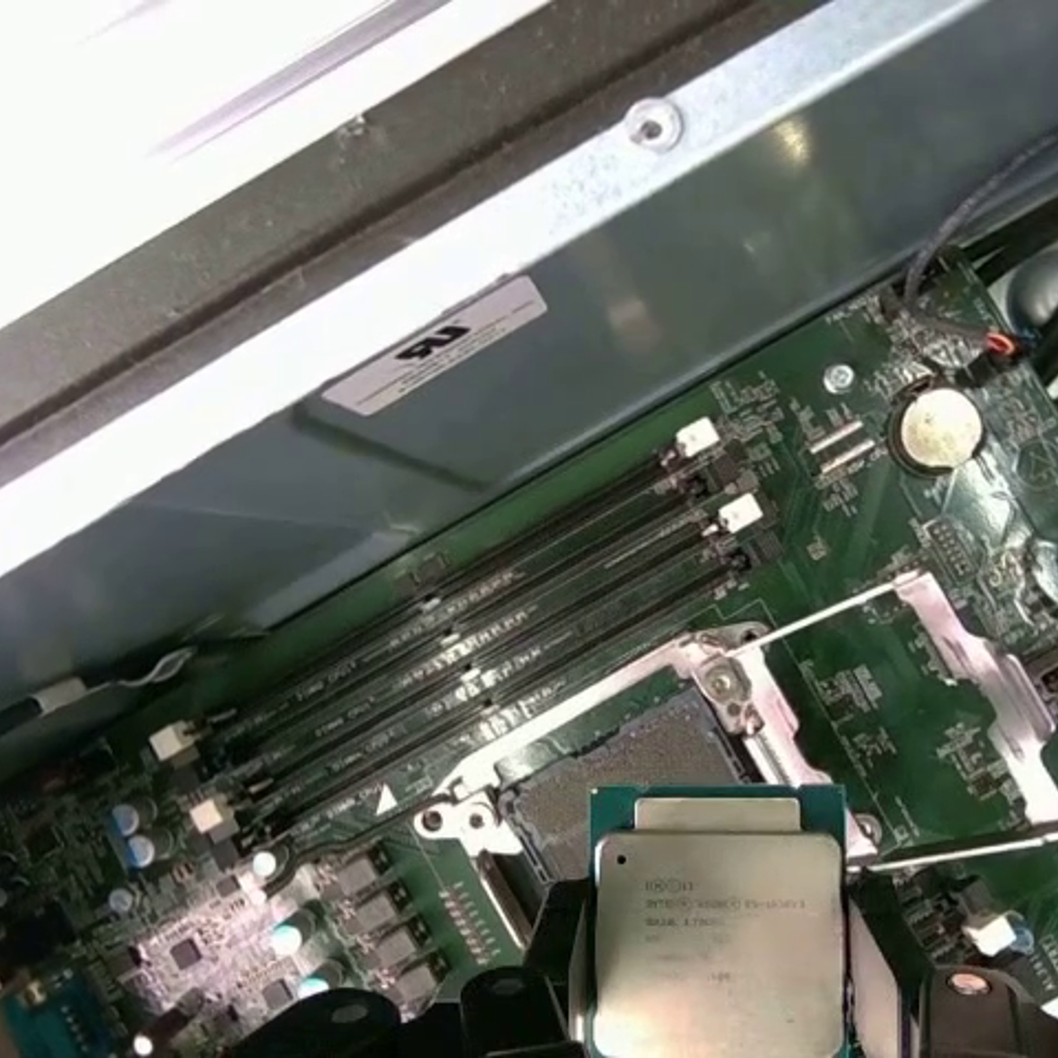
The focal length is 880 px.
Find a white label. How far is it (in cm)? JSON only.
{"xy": [510, 307], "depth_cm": 11.5}
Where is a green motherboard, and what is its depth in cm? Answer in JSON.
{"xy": [858, 457], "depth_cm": 22.1}
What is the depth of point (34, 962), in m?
0.213
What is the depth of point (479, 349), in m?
0.123
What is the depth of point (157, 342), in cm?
7.5
